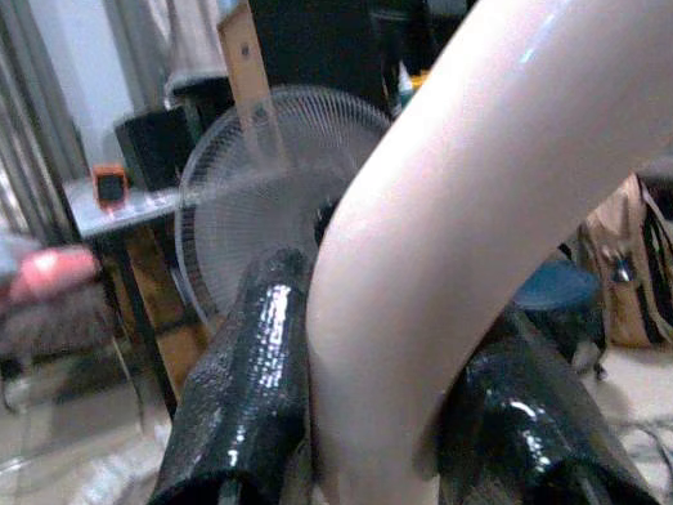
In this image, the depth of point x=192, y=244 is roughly 70.6 cm.
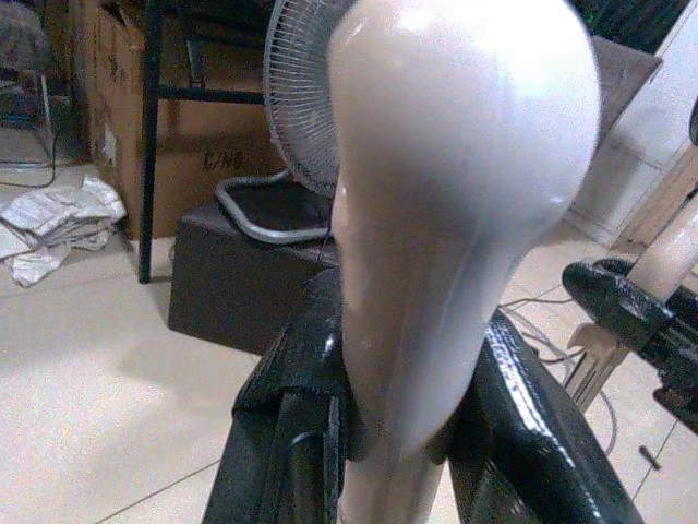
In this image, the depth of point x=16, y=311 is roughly 89.5 cm.
